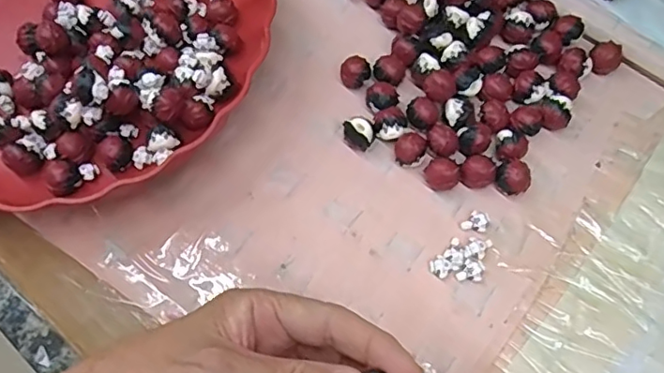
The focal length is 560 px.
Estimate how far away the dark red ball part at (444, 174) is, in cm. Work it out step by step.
Opposite edges: (423, 174), (460, 174)
Physical span ≈ 2.2 cm
Span in pixels = 460 − 423 = 37 px
Depth = focal length × physical span / span in pixels = 560 × 2.2 / 37 = 33.3 cm
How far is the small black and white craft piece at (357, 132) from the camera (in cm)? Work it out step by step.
Opposite edges: (361, 116), (361, 151)
Physical span ≈ 2.1 cm
Span in pixels = 151 − 116 = 35 px
Depth = focal length × physical span / span in pixels = 560 × 2.1 / 35 = 33.6 cm
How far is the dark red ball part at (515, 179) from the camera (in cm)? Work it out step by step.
Opposite edges: (495, 177), (531, 177)
Physical span ≈ 2.1 cm
Span in pixels = 531 − 495 = 36 px
Depth = focal length × physical span / span in pixels = 560 × 2.1 / 36 = 32.7 cm
